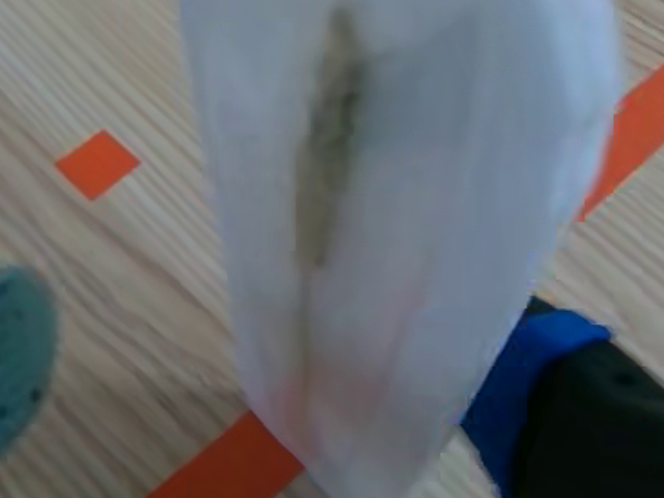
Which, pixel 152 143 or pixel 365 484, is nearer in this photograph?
pixel 365 484

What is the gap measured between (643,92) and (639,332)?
3.47 inches

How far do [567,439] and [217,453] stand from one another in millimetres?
89

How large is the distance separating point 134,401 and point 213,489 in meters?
0.030

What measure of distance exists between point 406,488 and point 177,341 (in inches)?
2.90

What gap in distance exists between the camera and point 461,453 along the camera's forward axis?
162 mm

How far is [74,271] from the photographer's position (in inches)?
7.42

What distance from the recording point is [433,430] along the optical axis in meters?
0.115

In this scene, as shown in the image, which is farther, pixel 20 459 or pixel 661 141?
pixel 661 141

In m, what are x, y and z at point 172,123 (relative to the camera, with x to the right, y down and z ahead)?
(-0.050, -0.039, 0.219)

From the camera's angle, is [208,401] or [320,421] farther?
[208,401]

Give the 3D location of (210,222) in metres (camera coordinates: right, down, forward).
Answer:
(-0.034, -0.007, 0.198)

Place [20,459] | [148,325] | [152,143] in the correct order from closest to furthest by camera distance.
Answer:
1. [20,459]
2. [148,325]
3. [152,143]

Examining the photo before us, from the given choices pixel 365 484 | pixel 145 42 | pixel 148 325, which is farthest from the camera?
pixel 145 42

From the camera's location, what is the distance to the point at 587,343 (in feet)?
0.333

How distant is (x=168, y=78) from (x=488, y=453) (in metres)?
0.165

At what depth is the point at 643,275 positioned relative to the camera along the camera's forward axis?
0.621ft

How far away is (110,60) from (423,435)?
0.573 feet

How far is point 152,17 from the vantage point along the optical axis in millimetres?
247

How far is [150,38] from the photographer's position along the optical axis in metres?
0.241

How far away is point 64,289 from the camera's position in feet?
0.608

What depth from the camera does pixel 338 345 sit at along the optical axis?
0.119m

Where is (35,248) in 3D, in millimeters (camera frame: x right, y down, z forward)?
(-82, 0, 192)
